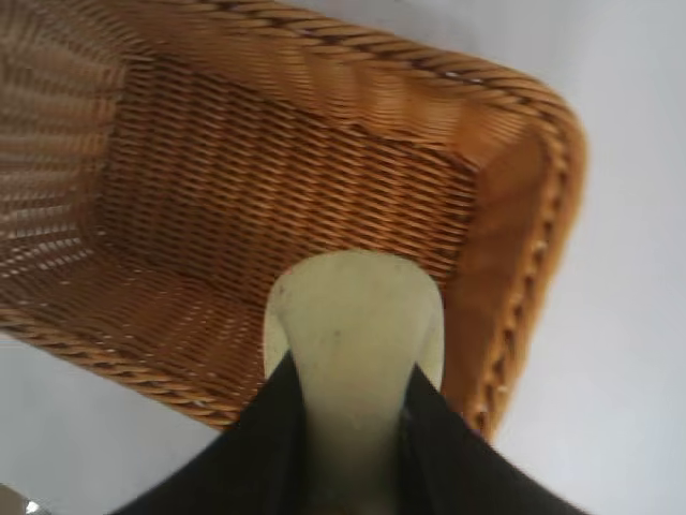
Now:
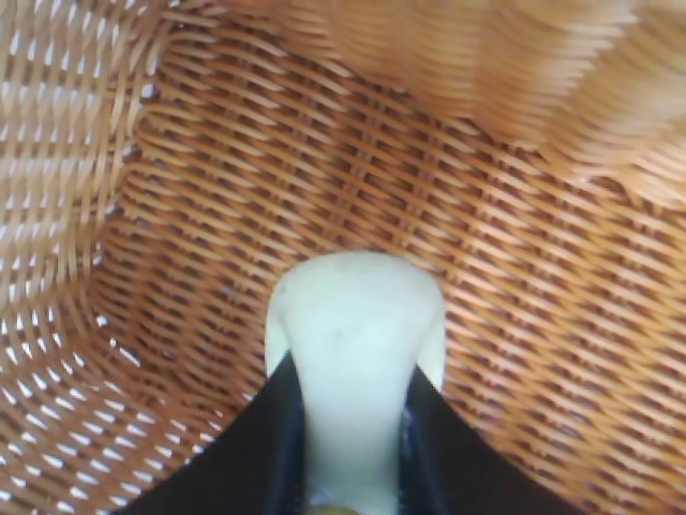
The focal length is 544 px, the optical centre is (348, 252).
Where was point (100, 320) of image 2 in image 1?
[101, 232]
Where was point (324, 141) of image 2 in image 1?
[218, 118]
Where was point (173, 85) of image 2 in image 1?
[132, 93]
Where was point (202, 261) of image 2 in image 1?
[155, 190]
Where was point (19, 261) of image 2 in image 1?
[55, 193]
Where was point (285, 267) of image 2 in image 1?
[201, 189]
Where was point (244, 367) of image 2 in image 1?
[184, 248]
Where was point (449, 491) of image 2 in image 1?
on the gripper
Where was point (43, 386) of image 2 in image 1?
[71, 262]
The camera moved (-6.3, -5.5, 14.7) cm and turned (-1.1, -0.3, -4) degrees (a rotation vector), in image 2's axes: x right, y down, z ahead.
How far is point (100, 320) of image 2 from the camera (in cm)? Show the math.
Same point in image 1: (101, 232)
Lens distortion: small
With the camera's turn undone = (101, 232) rotated by (1.1, 0.3, 4) degrees = (106, 205)
Shift in y = 205 - 320 = -115 px
Pixels from centre = 205 - 252 = -47 px
Depth = (focal length * move down - pixels from centre * move ahead) / shift = (544 * (-5.5) - (-47) * 14.7) / (-115) = (-2992 - (-690.9)) / (-115) = -2301.1 / (-115) = 20.0 cm
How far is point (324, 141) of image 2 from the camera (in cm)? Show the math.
Same point in image 1: (218, 118)
Lens distortion: small
With the camera's turn undone = (218, 118) rotated by (1.1, 0.3, 4) degrees = (230, 98)
Shift in x = 230 - 324 = -94 px
Pixels from centre = 230 - 348 = -118 px
Depth = (focal length * move right - pixels from centre * move ahead) / shift = (544 * (-6.3) - (-118) * 14.7) / (-94) = (-3427.2 - (-1734.6)) / (-94) = -1692.6 / (-94) = 18.0 cm
